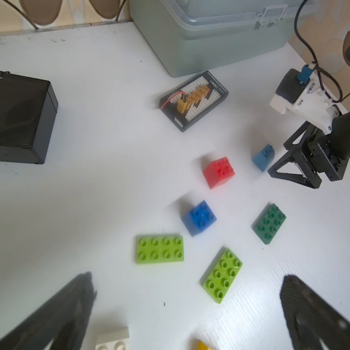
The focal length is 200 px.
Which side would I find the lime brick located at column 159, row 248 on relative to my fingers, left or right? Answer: left
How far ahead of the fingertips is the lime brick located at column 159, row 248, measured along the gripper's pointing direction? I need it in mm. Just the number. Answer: 129
